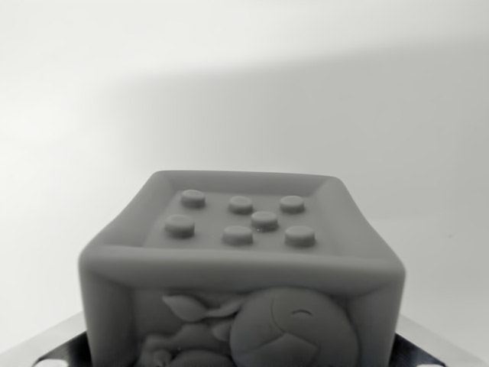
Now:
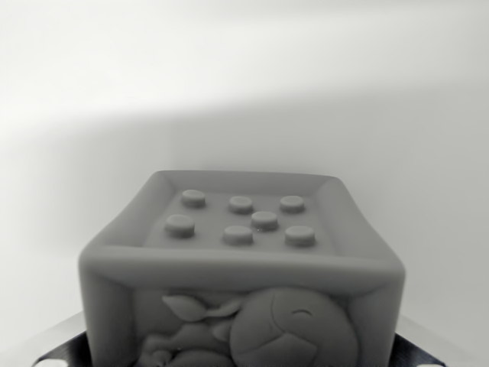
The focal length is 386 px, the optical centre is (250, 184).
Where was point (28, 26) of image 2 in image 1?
[99, 40]
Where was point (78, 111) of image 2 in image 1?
[131, 98]
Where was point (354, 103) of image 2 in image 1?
[320, 93]
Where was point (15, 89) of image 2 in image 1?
[89, 83]
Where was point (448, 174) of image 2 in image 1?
[386, 143]
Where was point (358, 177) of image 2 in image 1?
[324, 145]
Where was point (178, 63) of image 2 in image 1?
[200, 66]
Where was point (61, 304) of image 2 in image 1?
hidden
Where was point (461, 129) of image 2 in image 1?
[394, 112]
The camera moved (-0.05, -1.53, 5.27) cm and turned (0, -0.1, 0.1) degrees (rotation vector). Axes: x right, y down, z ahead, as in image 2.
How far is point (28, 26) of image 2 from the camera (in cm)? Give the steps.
Match in image 1: (99, 40)
Lens distortion: small
Without the rotation = (99, 40) rotated by (0, 0.1, -0.1) degrees = (100, 40)
Parallax in x = 100 - 28 = 72 px
Pixels from centre = 100 - 250 = -150 px
Depth = (focal length * move right - pixels from centre * move ahead) / parallax = (386 * (-0.05) - (-150) * 5.27) / 72 = (-19.3 - (-790.5)) / 72 = 771.2 / 72 = 10.7 cm
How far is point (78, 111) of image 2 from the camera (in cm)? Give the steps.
Match in image 1: (131, 98)
Lens distortion: small
Without the rotation = (131, 98) rotated by (0, 0.1, -0.1) degrees = (132, 98)
Parallax in x = 132 - 78 = 54 px
Pixels from centre = 132 - 250 = -118 px
Depth = (focal length * move right - pixels from centre * move ahead) / parallax = (386 * (-0.05) - (-118) * 5.27) / 54 = (-19.3 - (-621.86)) / 54 = 602.56 / 54 = 11.2 cm
